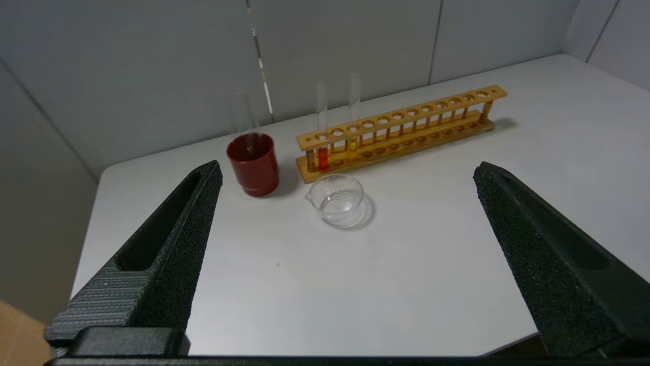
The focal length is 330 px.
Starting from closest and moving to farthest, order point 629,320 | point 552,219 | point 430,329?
point 629,320 < point 552,219 < point 430,329

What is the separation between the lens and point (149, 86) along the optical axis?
0.626 meters

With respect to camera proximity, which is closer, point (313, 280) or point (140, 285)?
point (140, 285)

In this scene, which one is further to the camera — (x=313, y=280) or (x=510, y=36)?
(x=510, y=36)

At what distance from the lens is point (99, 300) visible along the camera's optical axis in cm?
6.8

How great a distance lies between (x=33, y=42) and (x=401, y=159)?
2.127ft

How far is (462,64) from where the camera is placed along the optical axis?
816 mm

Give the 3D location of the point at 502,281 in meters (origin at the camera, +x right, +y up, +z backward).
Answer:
(0.244, -0.135, -0.437)

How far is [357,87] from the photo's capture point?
768mm

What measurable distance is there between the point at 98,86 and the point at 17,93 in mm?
125

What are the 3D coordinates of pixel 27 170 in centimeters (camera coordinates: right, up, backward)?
(-60.2, 2.0, -66.3)

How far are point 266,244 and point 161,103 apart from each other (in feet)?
1.231

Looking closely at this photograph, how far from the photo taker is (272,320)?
0.430 metres

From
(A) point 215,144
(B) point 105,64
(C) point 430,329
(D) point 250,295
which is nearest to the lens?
(C) point 430,329

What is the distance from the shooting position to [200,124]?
2.352 feet

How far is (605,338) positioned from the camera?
0.065 metres

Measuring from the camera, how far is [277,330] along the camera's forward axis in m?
0.419

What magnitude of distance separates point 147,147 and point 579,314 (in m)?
0.784

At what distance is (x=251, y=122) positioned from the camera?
29.62 inches

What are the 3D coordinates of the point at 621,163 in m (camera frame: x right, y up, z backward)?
(0.520, 0.030, -0.563)

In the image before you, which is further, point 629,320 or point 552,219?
point 552,219

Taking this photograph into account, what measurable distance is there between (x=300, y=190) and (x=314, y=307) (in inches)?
8.51

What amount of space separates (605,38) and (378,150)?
645mm
